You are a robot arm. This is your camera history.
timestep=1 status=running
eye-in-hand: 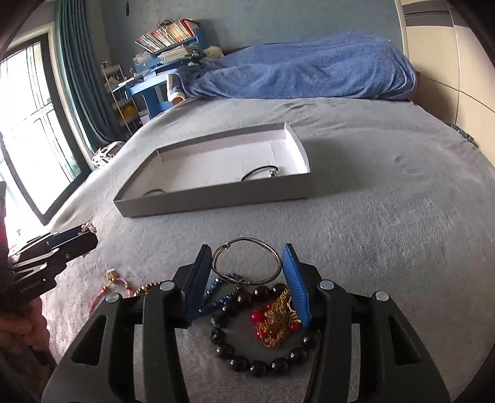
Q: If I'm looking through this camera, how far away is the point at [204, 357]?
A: 4.4 inches
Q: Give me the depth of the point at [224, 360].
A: 4.3 inches
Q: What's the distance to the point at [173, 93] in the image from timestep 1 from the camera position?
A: 36.0 inches
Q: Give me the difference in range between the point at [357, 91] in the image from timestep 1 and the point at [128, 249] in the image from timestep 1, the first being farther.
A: 17.2 inches
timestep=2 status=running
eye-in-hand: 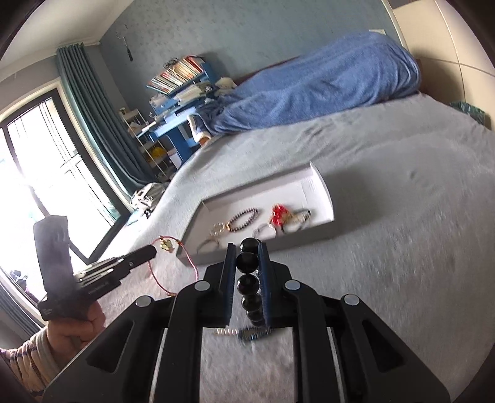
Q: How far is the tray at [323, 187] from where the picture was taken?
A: 12.7 inches
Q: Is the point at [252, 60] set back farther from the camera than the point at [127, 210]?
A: nope
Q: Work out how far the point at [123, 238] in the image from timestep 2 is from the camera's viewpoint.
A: 62.3 inches
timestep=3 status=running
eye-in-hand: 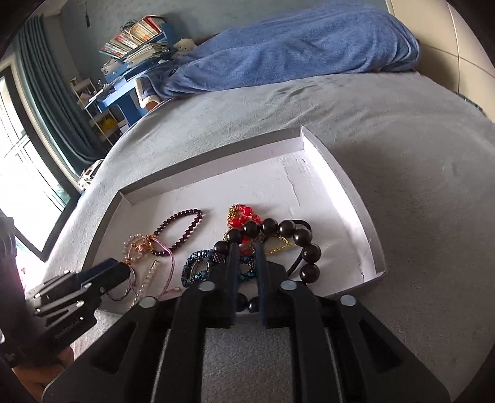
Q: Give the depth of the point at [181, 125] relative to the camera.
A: 19.5 inches
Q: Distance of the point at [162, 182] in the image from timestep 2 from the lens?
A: 83.1 inches
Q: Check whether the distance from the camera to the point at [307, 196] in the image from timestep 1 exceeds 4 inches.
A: yep
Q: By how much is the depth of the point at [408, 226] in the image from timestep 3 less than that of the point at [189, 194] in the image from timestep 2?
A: 21.1 inches
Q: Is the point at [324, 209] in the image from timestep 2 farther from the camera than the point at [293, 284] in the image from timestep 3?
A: yep
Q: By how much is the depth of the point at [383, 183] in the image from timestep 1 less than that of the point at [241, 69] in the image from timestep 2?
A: 49.0 inches
